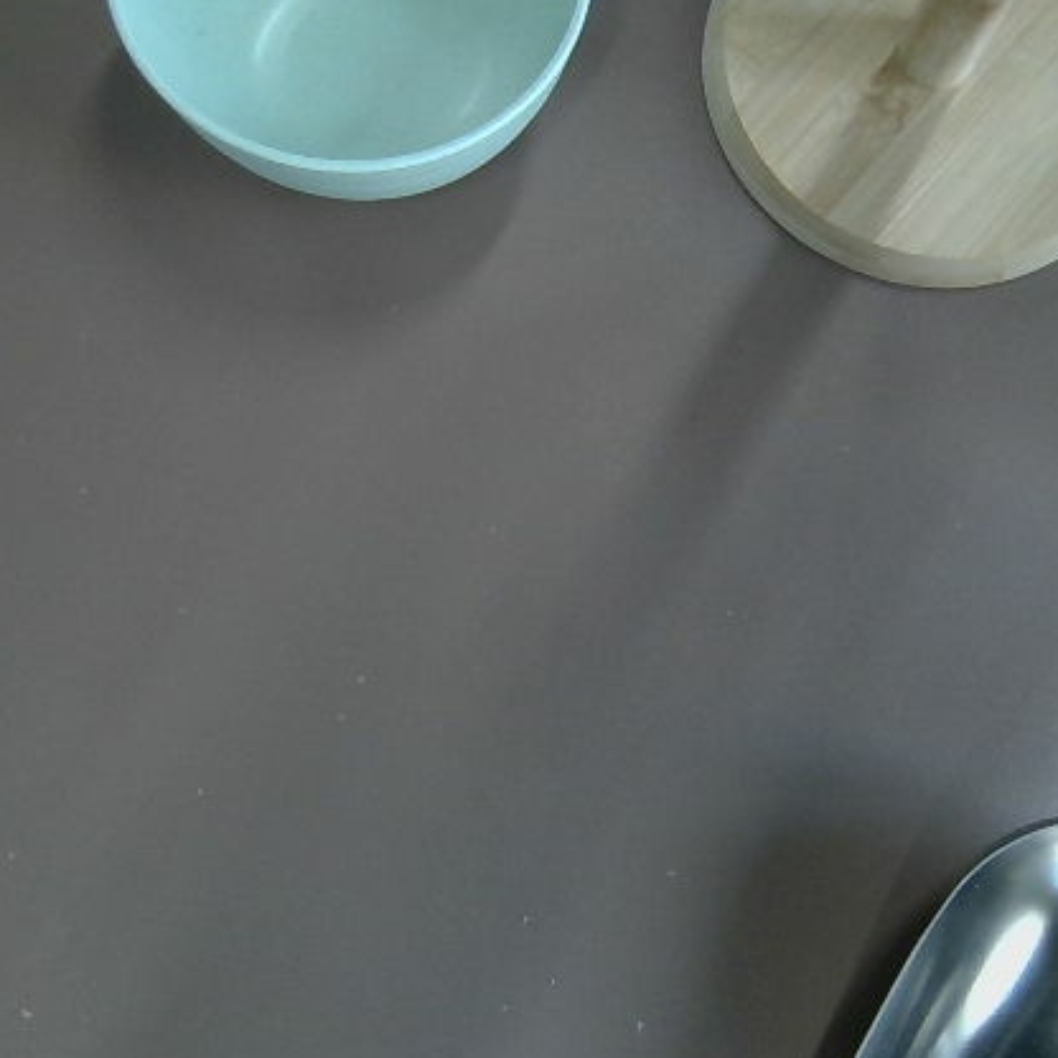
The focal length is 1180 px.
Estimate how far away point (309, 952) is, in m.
0.325
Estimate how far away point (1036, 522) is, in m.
0.364
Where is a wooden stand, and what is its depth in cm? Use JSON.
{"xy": [932, 118], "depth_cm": 37.7}
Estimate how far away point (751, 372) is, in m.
0.368
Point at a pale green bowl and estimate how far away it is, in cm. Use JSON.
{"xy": [349, 75], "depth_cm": 37.2}
